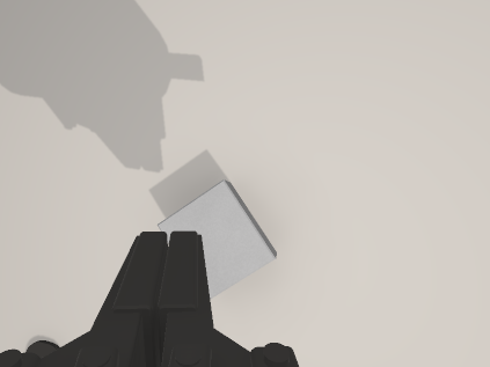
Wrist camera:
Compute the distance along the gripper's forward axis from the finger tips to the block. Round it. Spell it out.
four centimetres
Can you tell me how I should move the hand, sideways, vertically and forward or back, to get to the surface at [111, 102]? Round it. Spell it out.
left four centimetres / up five centimetres / forward ten centimetres
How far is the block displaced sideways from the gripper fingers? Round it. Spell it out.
right two centimetres
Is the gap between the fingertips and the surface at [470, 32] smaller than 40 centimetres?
yes
